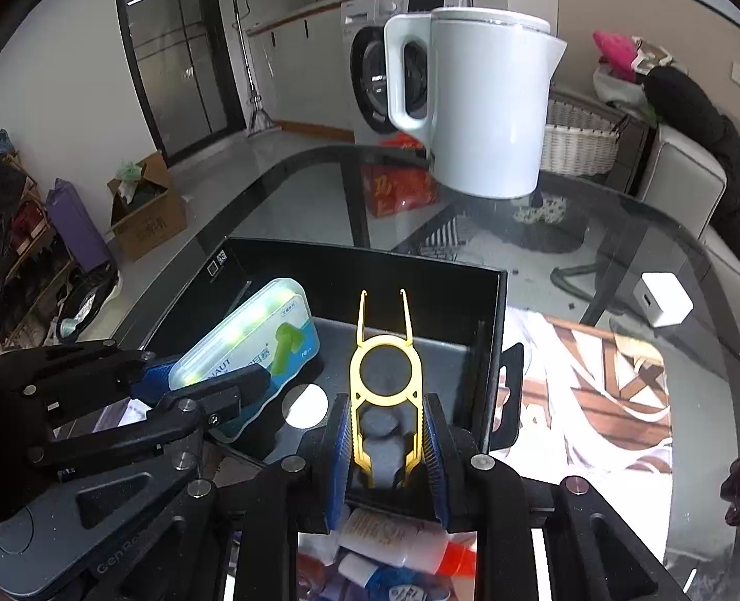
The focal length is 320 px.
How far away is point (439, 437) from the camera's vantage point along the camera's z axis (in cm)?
8.9

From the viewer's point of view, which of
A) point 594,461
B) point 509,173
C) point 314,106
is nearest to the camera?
point 594,461

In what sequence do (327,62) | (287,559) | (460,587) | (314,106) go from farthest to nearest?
(314,106) → (327,62) → (460,587) → (287,559)

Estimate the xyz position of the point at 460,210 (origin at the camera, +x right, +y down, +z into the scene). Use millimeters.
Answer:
(95, -97, 318)

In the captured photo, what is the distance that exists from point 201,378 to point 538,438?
0.181 meters

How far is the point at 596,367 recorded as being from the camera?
177 millimetres

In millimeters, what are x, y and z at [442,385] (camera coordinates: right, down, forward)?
(43, 50, 179)

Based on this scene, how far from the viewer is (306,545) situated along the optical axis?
125 millimetres

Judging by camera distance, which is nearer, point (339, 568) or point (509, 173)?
point (339, 568)

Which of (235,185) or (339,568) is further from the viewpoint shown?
(235,185)

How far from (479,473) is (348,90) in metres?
1.771

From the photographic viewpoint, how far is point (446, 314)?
17.7 cm

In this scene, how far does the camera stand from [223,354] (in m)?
0.120

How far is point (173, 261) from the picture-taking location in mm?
326

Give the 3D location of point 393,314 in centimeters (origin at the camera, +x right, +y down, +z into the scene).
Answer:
(1.4, 0.8, 19.3)

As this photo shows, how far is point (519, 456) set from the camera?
5.87 inches

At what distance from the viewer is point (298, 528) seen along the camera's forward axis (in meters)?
0.062

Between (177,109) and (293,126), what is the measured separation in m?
0.902

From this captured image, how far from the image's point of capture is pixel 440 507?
0.069 m

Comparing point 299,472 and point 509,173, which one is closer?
point 299,472

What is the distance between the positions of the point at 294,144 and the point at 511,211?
1.865 metres

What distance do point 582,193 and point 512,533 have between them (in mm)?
436

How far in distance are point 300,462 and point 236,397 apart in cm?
4.8
